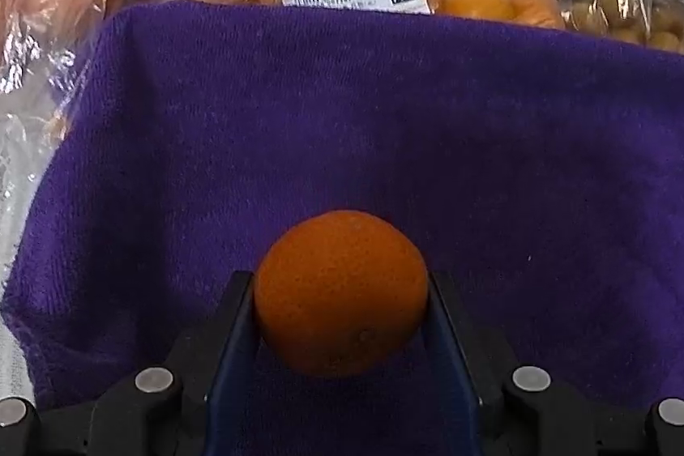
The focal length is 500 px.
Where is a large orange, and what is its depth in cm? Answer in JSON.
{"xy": [341, 289], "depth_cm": 10.2}
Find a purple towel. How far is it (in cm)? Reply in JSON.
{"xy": [580, 176], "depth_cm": 18.6}
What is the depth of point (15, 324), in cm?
9.0
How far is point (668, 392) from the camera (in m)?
0.14
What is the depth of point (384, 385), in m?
0.13
